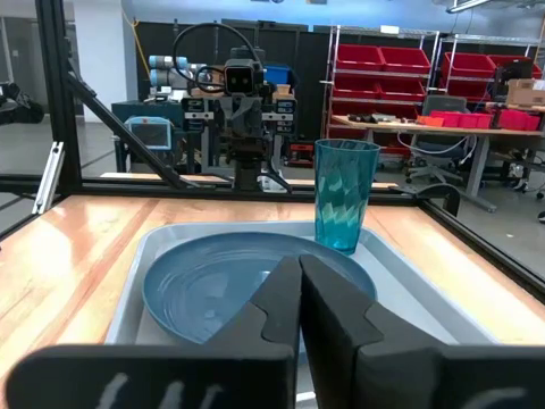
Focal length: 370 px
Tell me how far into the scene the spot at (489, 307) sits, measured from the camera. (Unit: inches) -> 17.2
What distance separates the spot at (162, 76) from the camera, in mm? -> 2320
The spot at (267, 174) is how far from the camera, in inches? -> 30.6
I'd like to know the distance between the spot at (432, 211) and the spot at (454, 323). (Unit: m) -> 0.391
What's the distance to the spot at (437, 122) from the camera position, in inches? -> 127.6
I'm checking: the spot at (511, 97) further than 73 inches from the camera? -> yes
